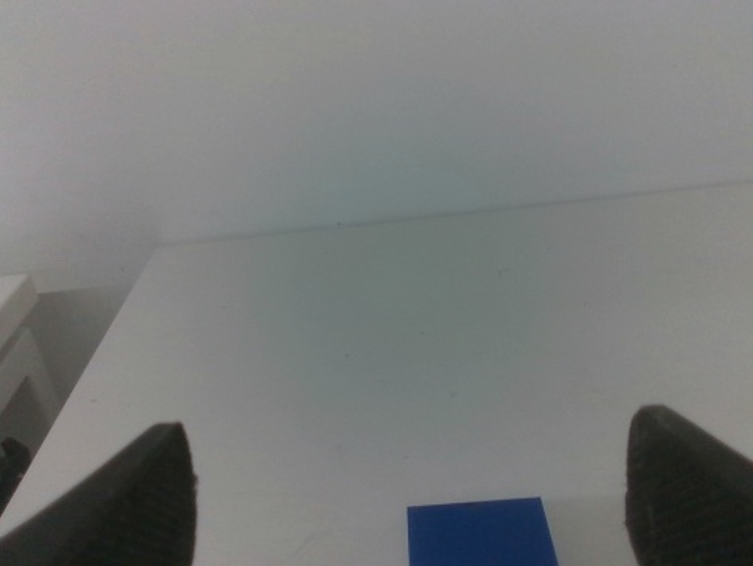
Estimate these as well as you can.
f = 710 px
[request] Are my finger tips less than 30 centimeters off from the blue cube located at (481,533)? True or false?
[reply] True.
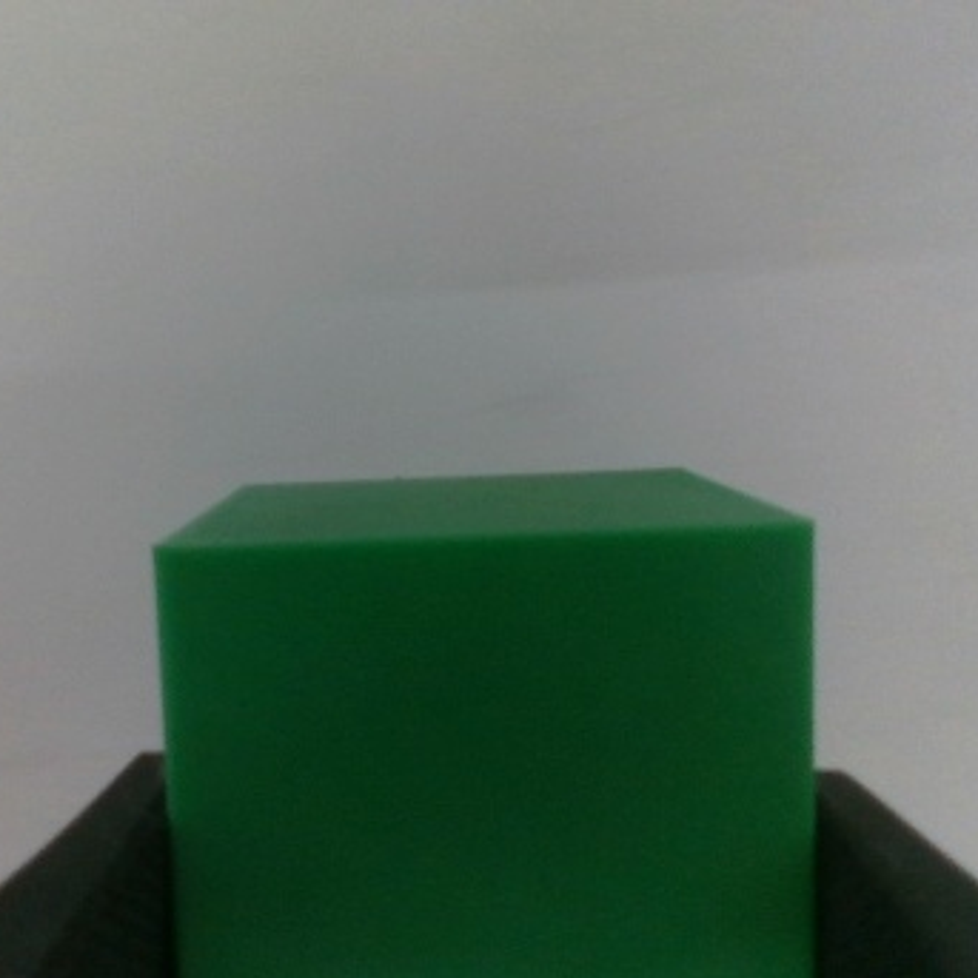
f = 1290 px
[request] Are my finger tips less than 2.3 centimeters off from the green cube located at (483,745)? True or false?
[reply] True.
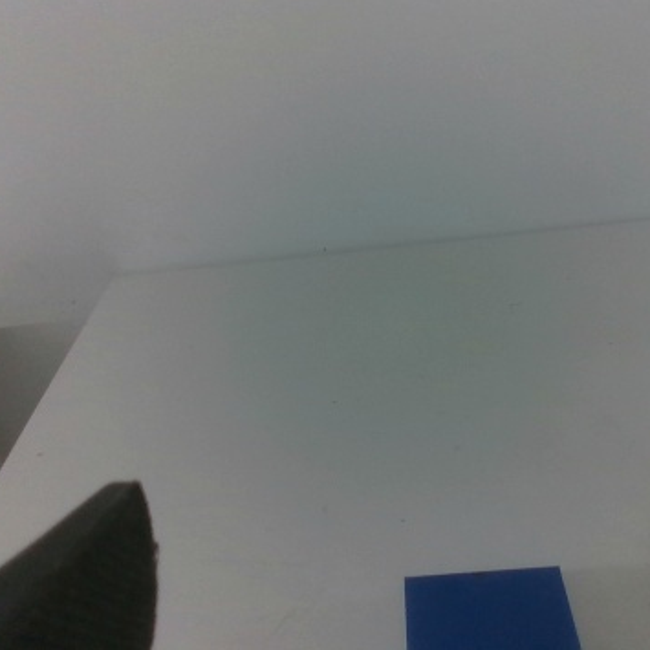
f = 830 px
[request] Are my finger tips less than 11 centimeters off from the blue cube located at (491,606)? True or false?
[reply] False.
